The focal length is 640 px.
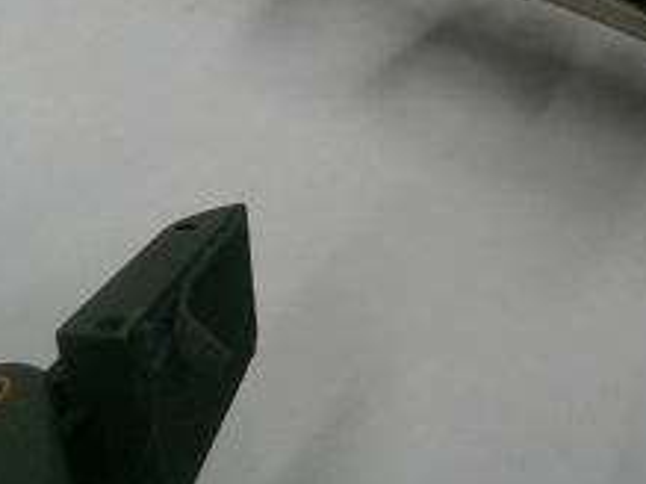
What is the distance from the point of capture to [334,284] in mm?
198

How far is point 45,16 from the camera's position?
0.24 m

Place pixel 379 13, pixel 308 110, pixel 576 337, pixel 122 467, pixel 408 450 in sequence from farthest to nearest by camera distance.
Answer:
pixel 379 13 > pixel 308 110 > pixel 576 337 > pixel 408 450 > pixel 122 467

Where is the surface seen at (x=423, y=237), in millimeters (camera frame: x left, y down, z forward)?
(-35, -1, 216)

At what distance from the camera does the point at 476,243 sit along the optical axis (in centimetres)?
21.9

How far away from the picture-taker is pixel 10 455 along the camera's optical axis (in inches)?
2.41

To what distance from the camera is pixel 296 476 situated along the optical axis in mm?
163

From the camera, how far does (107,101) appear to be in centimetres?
22.3

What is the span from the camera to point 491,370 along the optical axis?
191mm

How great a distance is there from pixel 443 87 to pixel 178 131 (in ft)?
0.37

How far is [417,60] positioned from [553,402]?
0.15m

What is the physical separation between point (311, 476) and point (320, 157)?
0.11 metres

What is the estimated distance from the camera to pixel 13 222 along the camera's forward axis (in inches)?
7.48

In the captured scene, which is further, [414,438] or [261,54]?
[261,54]

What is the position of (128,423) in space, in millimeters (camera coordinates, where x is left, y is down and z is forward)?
(20, 19, 71)

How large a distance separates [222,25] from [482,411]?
0.18 meters

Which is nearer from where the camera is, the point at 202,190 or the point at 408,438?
the point at 408,438

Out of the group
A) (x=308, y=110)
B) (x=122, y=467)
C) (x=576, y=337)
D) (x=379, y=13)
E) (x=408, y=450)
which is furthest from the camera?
(x=379, y=13)

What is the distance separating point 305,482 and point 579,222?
14.3 centimetres

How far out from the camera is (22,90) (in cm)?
21.8

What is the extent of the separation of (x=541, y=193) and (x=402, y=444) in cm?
11.8

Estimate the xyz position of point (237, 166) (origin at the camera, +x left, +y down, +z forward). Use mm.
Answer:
(27, -25, 218)

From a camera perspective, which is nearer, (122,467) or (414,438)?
(122,467)
